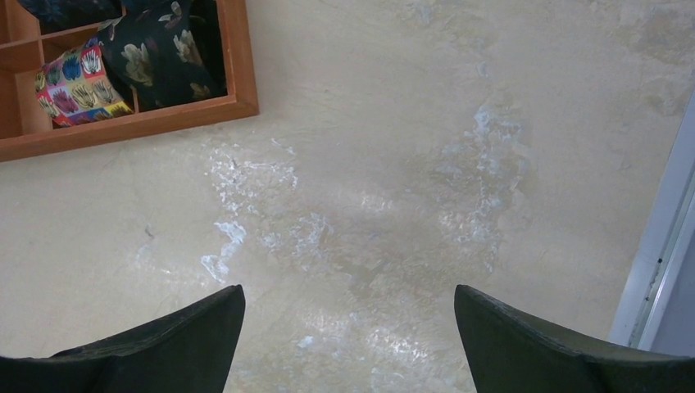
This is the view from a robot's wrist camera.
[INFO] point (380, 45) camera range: 32 centimeters.
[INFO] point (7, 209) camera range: 37 centimeters.
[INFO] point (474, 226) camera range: 31 centimeters.
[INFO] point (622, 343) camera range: 30 centimeters.
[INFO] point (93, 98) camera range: 29 centimeters.
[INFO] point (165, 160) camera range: 35 centimeters.
